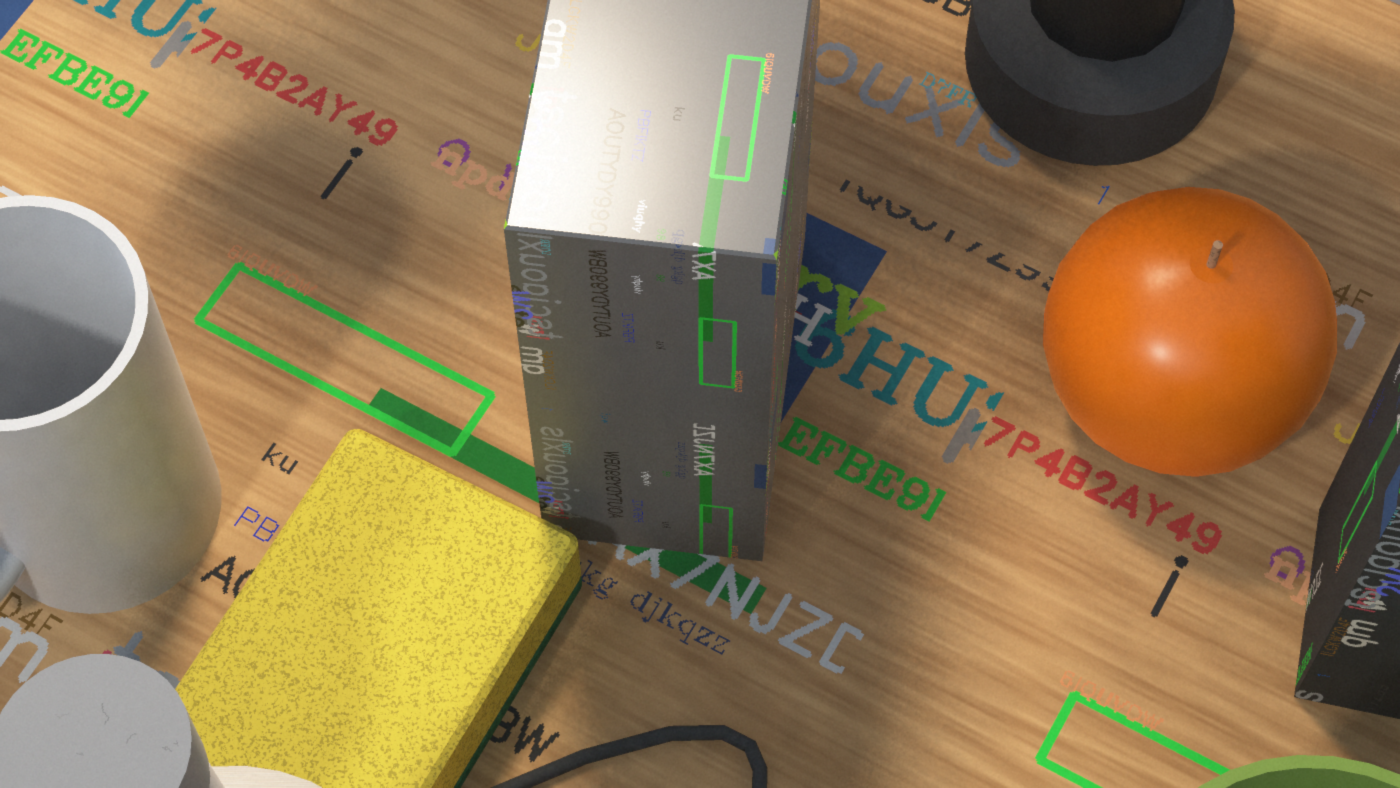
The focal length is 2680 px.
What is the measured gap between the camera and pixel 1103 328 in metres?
0.70

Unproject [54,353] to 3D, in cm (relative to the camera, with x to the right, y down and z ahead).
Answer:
(-17.6, -1.1, 72.8)

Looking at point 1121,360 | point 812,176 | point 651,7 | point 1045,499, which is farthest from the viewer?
point 812,176

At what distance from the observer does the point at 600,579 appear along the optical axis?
2.418 ft

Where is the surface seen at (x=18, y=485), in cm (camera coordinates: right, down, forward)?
(-16.8, 2.3, 66.0)

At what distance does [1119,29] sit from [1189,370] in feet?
0.39

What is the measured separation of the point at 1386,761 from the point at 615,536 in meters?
0.21

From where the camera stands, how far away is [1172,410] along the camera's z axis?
0.70 meters

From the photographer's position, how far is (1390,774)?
0.59m

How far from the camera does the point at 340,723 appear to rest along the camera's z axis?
68.6 cm

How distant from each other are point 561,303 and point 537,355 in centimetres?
2.8

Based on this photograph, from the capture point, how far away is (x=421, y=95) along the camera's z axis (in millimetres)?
810

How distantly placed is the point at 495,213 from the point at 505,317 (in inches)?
1.39

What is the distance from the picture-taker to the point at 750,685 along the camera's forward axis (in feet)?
2.37

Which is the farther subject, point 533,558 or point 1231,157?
point 1231,157

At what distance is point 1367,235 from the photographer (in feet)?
2.58

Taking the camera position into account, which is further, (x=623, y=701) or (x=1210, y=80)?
(x=1210, y=80)
